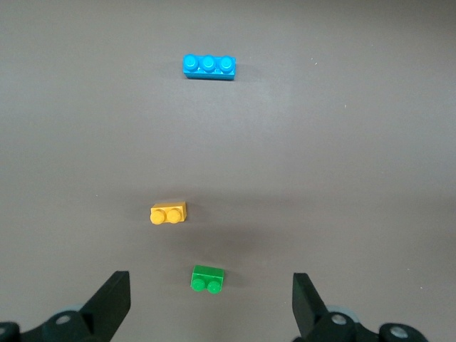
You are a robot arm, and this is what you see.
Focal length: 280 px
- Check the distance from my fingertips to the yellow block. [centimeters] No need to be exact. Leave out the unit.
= 38
